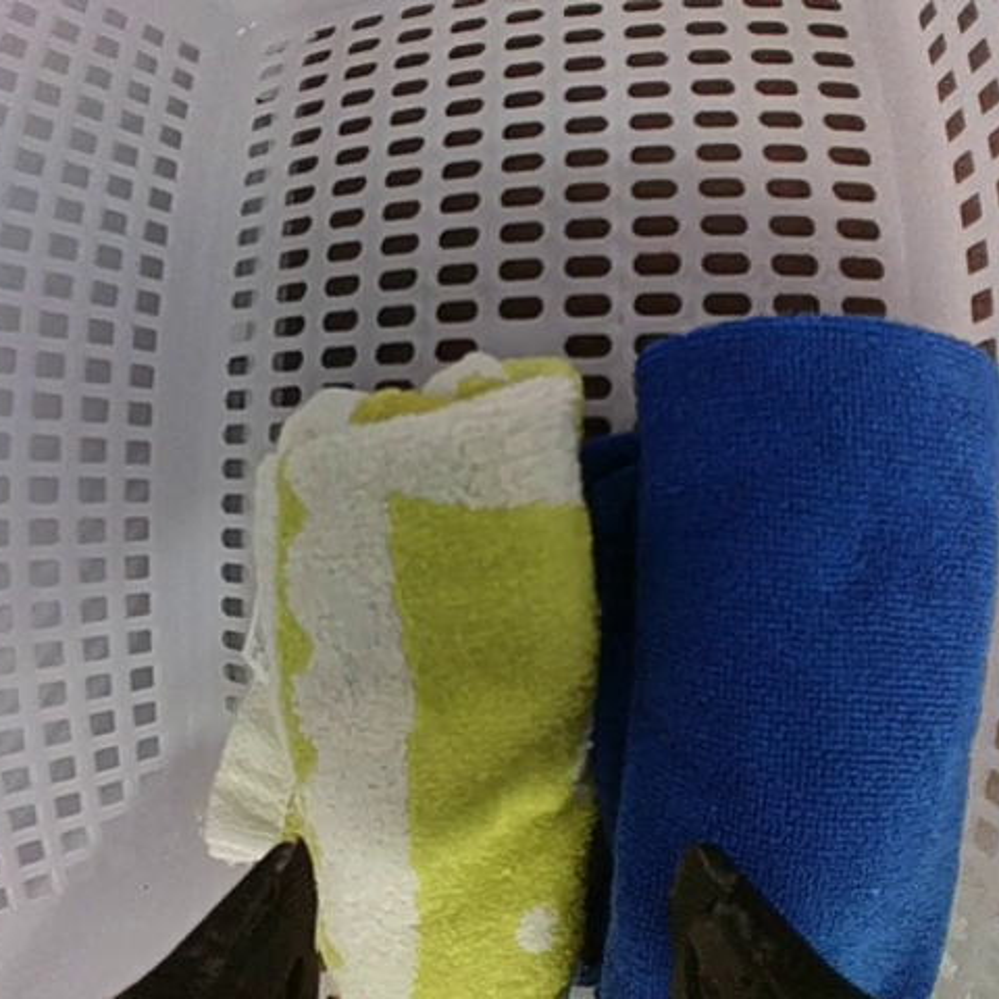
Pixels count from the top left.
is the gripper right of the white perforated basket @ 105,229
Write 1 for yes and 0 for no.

1

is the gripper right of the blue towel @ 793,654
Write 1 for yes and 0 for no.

0

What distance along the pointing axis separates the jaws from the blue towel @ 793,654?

Around 1.1 cm

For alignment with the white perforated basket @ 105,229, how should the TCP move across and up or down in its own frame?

Left: 10.6 cm, up: 9.3 cm

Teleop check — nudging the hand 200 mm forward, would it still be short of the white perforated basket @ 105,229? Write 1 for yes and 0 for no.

0

